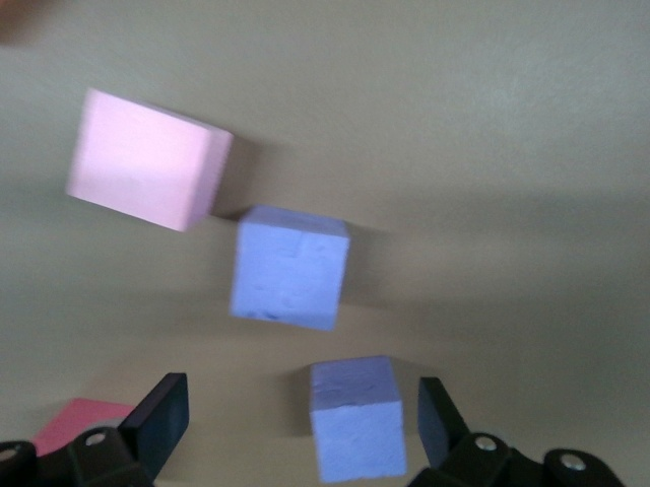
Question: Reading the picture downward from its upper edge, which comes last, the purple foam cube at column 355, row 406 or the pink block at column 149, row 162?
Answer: The purple foam cube

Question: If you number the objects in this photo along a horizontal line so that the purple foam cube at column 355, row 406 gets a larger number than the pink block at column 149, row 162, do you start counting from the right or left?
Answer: Left

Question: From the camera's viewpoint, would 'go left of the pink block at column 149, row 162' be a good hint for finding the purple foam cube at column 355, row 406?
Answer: No

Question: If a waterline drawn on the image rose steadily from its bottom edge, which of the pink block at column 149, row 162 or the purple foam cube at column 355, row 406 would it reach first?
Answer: The purple foam cube

